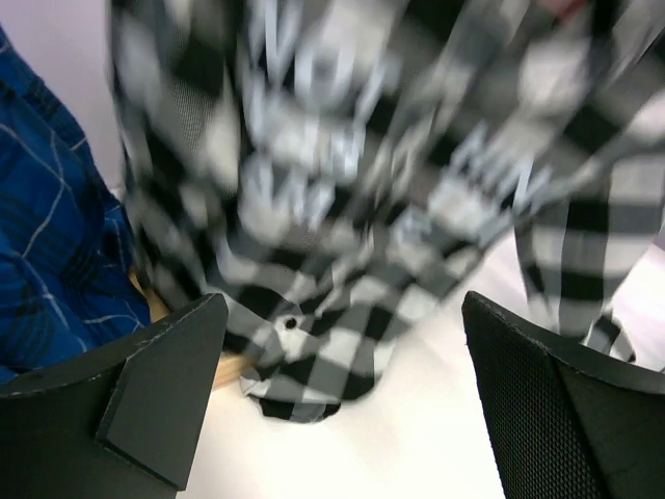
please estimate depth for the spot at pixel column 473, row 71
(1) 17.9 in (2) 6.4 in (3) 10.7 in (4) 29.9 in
(3)
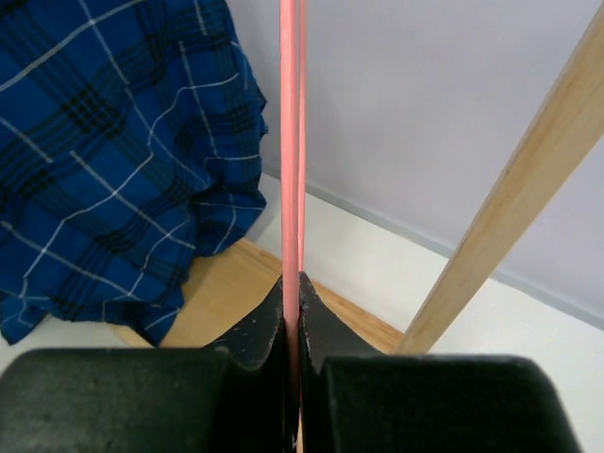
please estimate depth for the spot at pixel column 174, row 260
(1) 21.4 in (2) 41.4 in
(1)
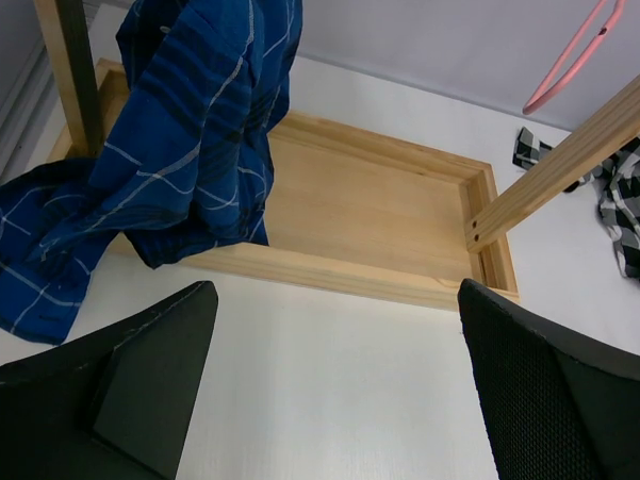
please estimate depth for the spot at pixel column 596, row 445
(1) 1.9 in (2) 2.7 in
(2)
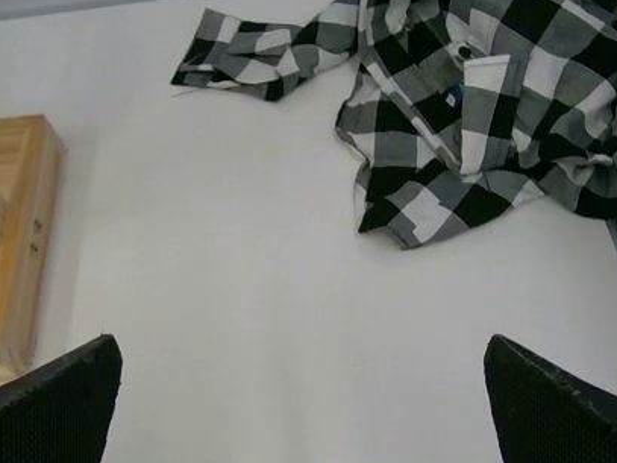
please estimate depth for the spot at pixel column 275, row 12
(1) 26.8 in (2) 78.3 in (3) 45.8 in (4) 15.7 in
(1)
